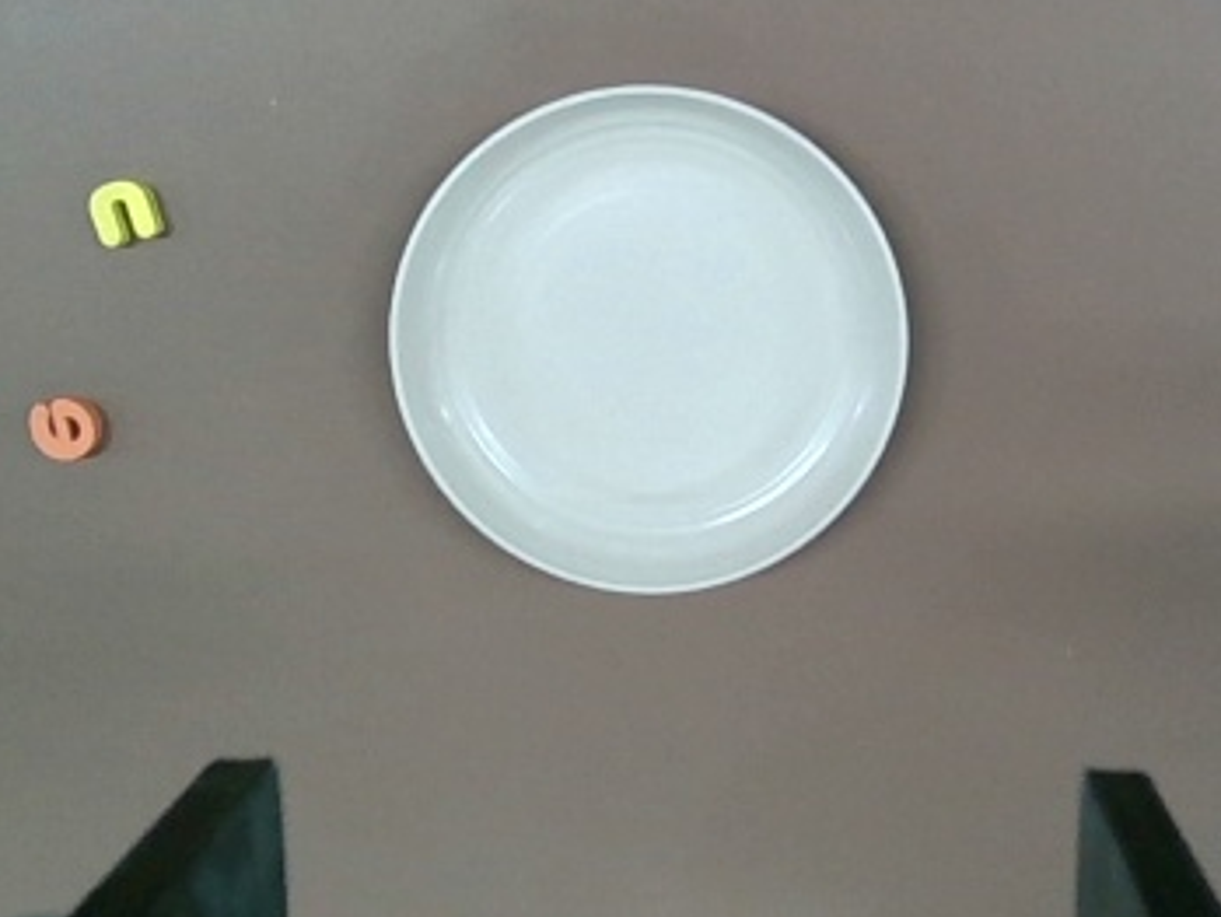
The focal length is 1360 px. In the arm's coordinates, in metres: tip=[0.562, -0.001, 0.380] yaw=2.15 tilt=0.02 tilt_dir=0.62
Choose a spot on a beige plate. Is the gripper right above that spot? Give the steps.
Beige plate: at (648, 341)
Going straight down, the gripper lands at: (744, 325)
Error right in the image ≈ -0.038 m
Error up in the image ≈ -0.006 m
Image right, in the arm's axes = (cos(yaw), sin(yaw)) = (cos(2.15), sin(2.15)) = (-0.547, 0.837)
Image up, in the arm's axes = (-sin(yaw), cos(yaw)) = (-0.837, -0.547)
Move = error right * image right + error up * image up = -0.038 * (-0.547, 0.837) + (-0.006) * (-0.837, -0.547) = (0.026, -0.029) m
Goal = tip + move = (0.562, -0.001) + (0.026, -0.029) = (0.588, -0.030) m
Length of the move = sqrt(0.026^2 + (-0.029)^2) = 0.039 m
Lined up (within 0.02 m)? 0.039 >= 0.02, so no
